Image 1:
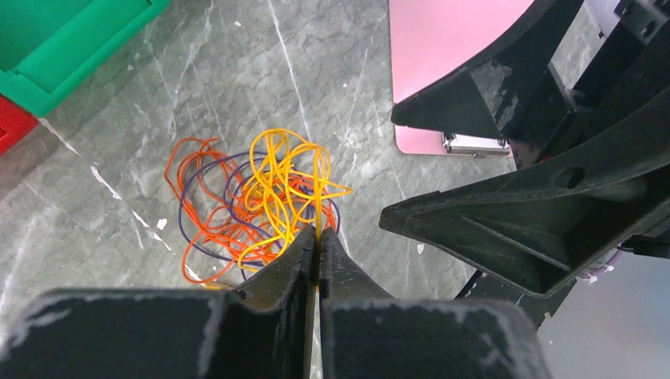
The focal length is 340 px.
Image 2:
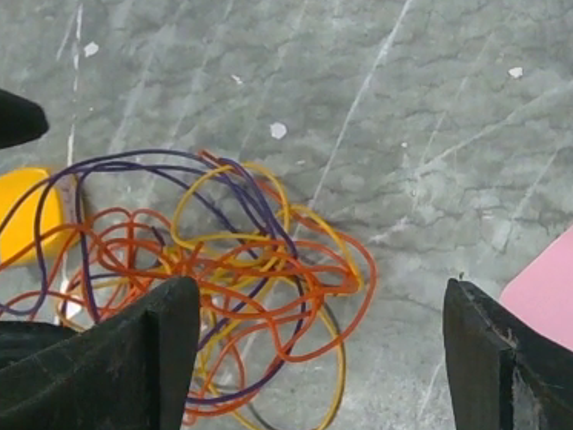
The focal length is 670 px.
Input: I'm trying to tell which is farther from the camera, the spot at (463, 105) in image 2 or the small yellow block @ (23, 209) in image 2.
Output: the small yellow block @ (23, 209) in image 2
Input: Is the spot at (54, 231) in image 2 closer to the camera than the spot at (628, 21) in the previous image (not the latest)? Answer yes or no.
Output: no
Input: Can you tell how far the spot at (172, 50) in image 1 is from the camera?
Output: approx. 27.0 centimetres
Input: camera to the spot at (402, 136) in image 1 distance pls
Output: approx. 34.7 centimetres
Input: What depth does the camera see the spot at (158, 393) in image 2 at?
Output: approx. 11.8 centimetres
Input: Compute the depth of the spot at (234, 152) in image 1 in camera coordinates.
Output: approx. 28.6 centimetres
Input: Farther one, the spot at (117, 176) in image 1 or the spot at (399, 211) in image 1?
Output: the spot at (117, 176) in image 1
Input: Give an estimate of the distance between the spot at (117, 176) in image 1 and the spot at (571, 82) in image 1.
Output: approx. 54.4 centimetres
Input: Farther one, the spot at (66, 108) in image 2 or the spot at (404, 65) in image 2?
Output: the spot at (66, 108) in image 2
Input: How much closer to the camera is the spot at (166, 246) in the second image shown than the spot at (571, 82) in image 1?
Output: 15.0 centimetres
